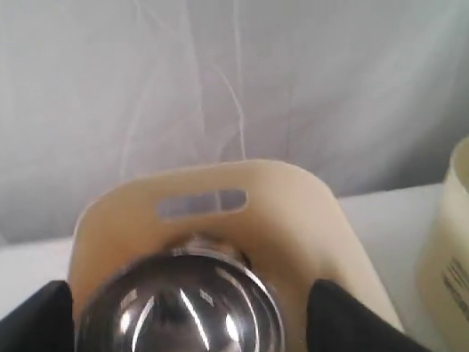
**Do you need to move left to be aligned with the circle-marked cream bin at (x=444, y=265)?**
nope

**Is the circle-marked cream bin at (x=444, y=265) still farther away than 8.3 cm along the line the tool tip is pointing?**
yep

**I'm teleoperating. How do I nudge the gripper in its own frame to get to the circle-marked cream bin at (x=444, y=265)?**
19.5 cm right; 9.6 cm down; 19.5 cm forward

